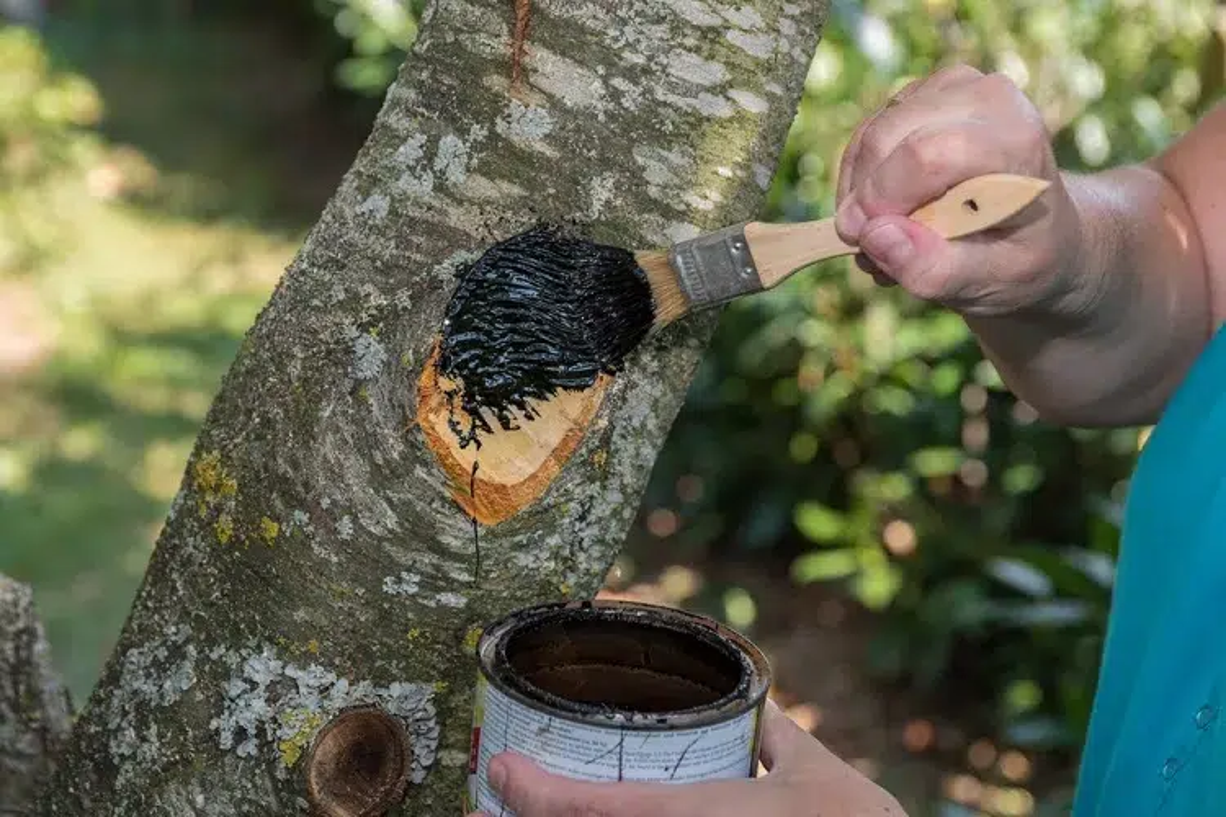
Operator: For a two-finger grasp, how wide is the wooden brush handle near (935,216) in millimetres? Answer in a sentence.
Robot: I'd say 26mm.
Operator: Looking at this photo, what's the depth of the paint brush near (803,245) in millimetres? Answer in a sentence.
Robot: I'd say 855mm.
Operator: how big is the can rim near (630,718) lengthwise
(Unit: millimetres) Answer in a sentence.
Robot: It's 106mm long.
Operator: So how long's the wooden brush handle near (935,216) in millimetres? Answer in a sentence.
Robot: It's 118mm long.
